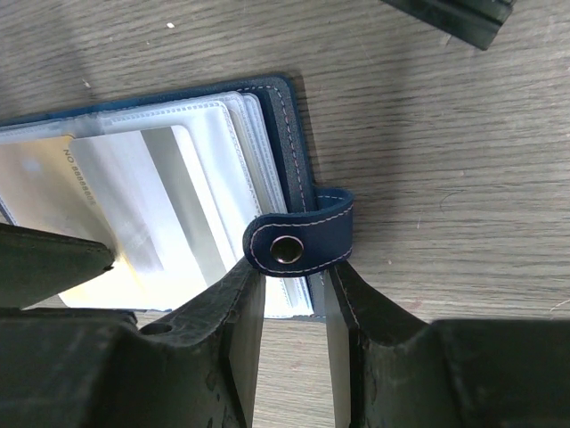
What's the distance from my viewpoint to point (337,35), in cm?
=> 11.1 centimeters
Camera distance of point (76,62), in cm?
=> 14.4 centimeters
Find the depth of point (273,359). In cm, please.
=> 19.5 centimeters
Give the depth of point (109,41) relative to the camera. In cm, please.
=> 13.5 centimeters
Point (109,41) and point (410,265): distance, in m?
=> 0.133 meters
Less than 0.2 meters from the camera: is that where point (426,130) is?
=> yes
